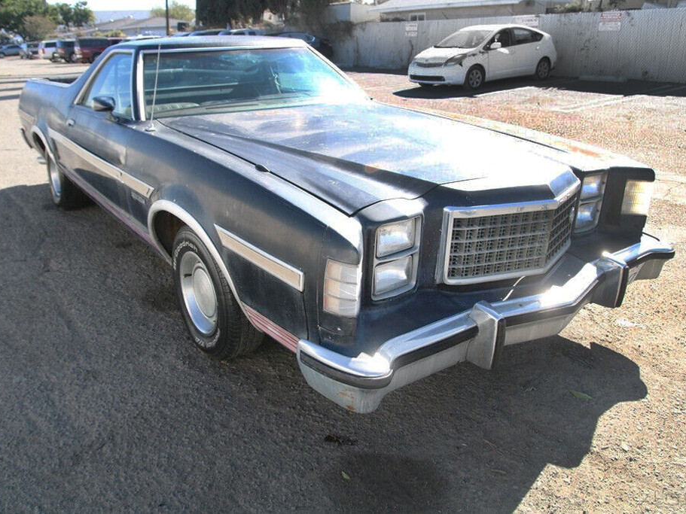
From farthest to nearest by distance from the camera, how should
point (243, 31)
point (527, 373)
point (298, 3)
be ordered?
point (298, 3)
point (243, 31)
point (527, 373)

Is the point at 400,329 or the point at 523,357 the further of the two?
the point at 523,357

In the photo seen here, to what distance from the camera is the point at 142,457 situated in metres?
2.47

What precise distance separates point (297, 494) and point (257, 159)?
1.50 m

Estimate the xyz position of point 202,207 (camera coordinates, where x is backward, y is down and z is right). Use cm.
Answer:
(-279, -24, -67)

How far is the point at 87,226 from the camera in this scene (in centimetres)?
521

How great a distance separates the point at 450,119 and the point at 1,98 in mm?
15060

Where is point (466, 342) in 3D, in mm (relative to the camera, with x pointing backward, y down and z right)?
(-2373, 342, 492)

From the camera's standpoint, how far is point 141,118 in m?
3.58

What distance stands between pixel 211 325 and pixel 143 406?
55 centimetres

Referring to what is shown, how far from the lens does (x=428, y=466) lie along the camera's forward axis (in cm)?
246

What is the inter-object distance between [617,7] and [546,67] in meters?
11.6

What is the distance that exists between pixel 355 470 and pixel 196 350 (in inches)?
49.7

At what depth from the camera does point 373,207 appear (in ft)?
7.53

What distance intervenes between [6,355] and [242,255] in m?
1.63

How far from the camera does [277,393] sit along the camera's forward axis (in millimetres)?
2914

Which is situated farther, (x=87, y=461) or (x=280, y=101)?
(x=280, y=101)

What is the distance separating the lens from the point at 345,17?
1206 inches

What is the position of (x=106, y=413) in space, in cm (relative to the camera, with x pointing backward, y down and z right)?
(-272, 73, -110)

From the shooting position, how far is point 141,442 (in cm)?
255

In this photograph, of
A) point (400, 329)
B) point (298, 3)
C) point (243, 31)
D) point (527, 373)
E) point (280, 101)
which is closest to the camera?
point (400, 329)

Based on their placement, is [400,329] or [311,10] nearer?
[400,329]

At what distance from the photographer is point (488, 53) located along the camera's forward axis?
14025 mm
